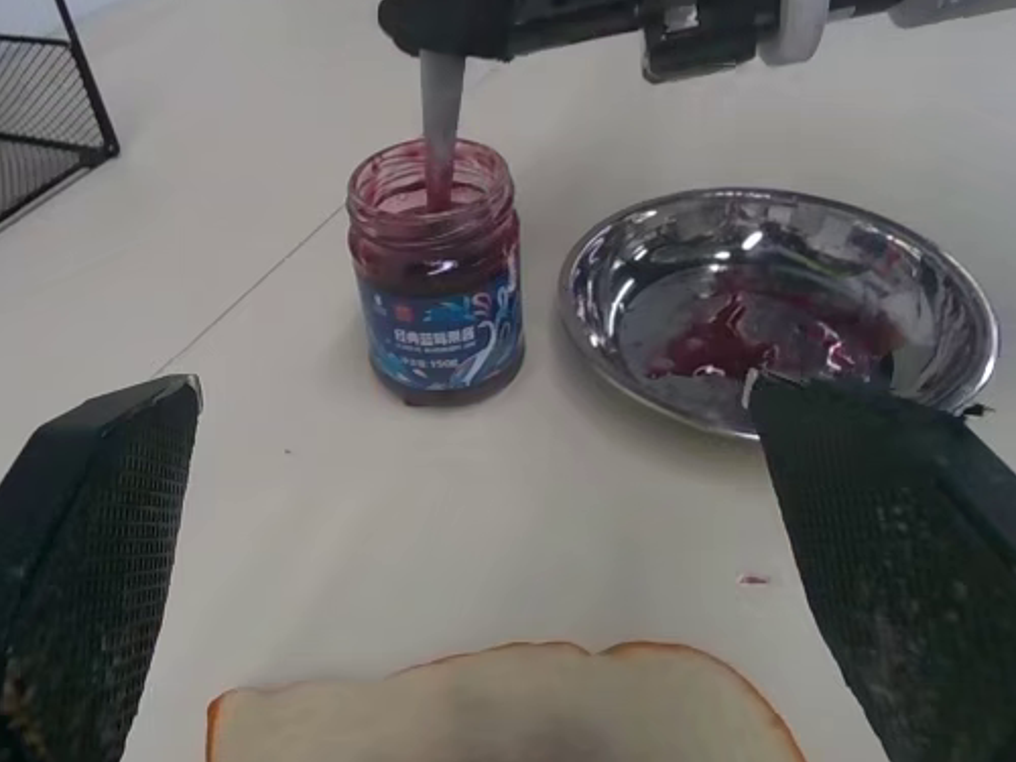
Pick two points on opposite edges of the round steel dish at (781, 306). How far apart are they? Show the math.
True span ~ 13.4 cm
Edges: (570, 334), (973, 281)
Apparent span = sqrt((973 - 570)**2 + (334 - 281)**2) = 406 px
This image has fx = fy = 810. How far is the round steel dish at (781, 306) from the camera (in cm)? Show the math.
Depth = focal length * true span / apparent span = 810 * 13.4 / 406 = 26.7 cm
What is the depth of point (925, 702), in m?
0.069
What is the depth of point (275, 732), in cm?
19.2
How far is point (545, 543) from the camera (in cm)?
23.4
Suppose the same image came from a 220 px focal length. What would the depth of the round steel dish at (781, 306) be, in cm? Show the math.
Depth = focal length * true span / apparent span = 220 * 13.4 / 406 = 7.3 cm
